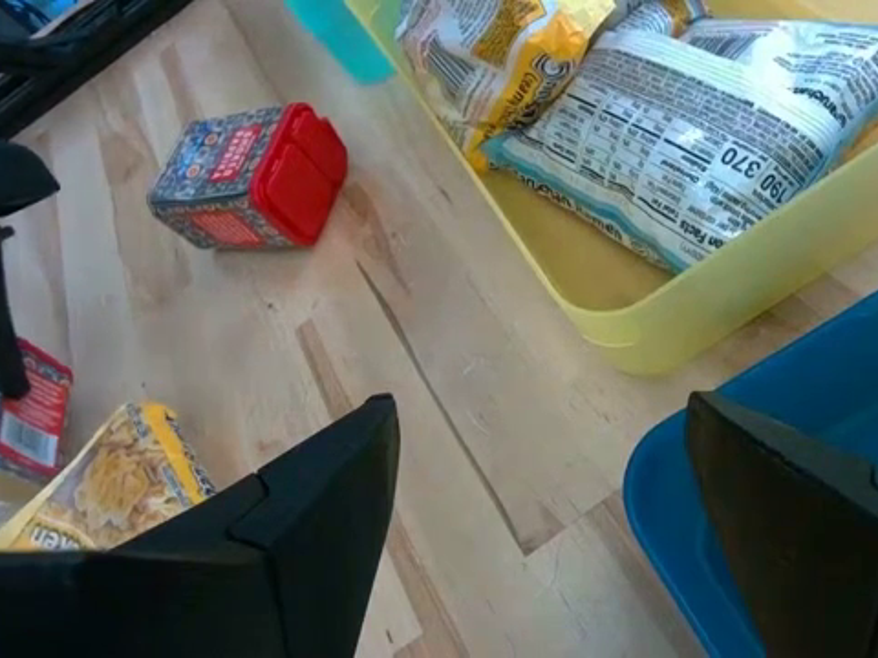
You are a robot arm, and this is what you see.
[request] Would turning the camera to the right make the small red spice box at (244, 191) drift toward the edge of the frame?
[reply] yes
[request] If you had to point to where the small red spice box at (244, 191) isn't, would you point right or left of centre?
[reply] right
